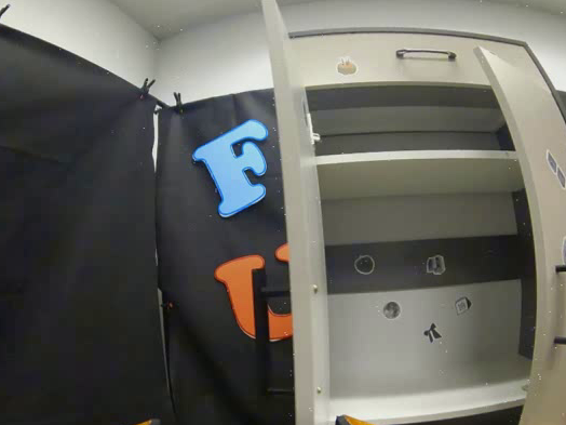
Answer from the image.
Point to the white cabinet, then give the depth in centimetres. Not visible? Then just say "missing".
(421, 234), 71.7 cm

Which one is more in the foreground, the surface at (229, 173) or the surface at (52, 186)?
surface at (52, 186)

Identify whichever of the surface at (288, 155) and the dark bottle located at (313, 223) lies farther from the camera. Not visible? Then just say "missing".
missing

